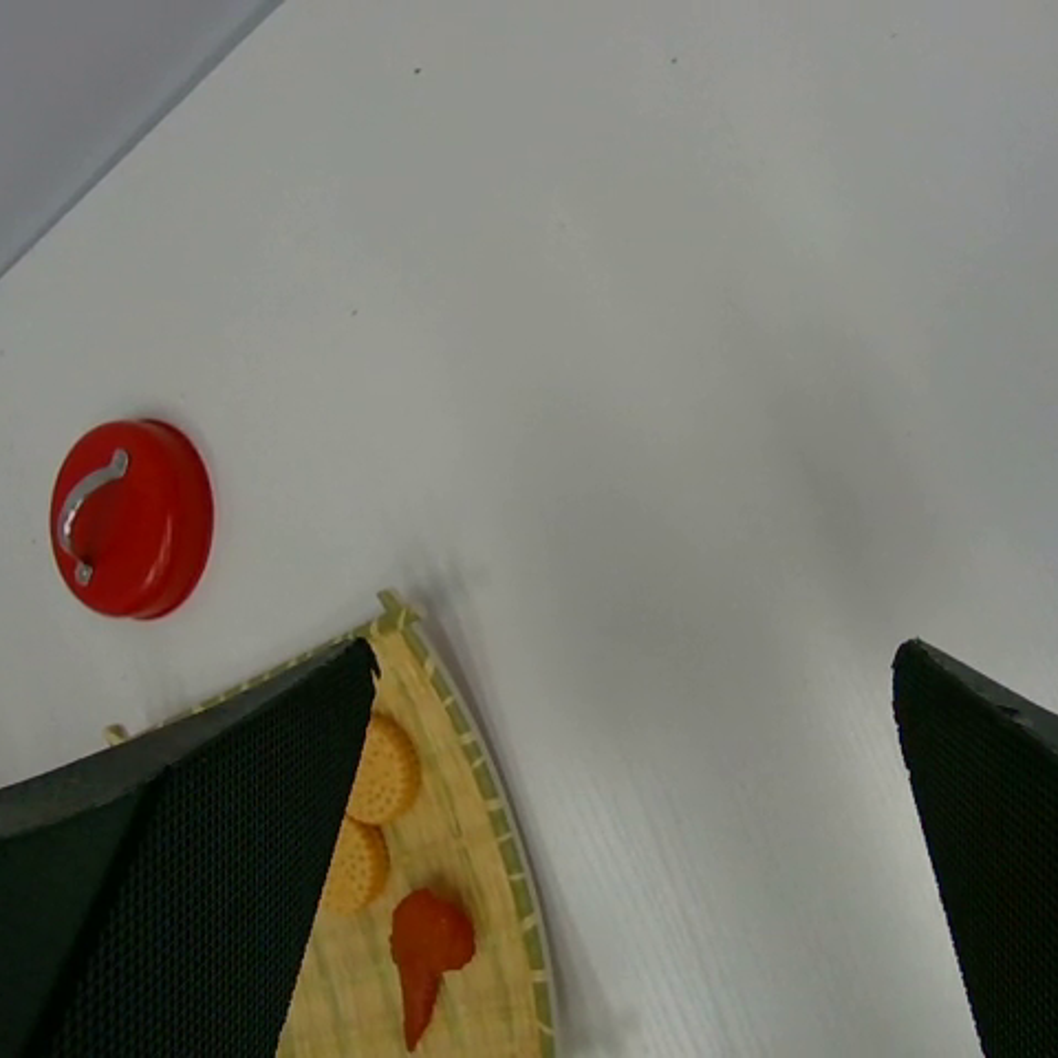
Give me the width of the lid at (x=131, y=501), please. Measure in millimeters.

79 mm

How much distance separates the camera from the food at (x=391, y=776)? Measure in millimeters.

375 mm

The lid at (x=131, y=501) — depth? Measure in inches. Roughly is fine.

17 in

